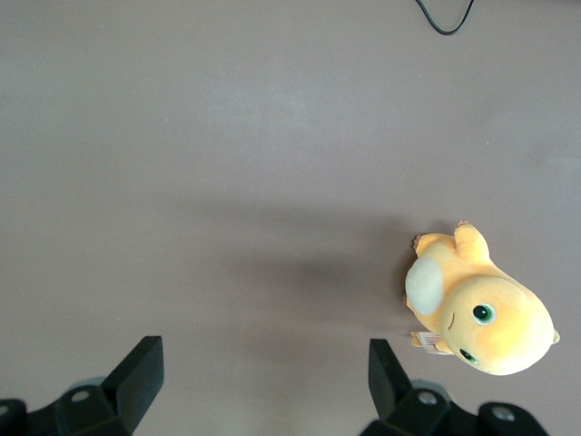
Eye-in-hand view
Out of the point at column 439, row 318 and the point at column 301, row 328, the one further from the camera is the point at column 301, row 328.
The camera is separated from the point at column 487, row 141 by 23 inches.
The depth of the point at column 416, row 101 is 22 inches.
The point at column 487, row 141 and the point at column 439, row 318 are 11 inches apart.
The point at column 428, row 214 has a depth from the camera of 23 inches.
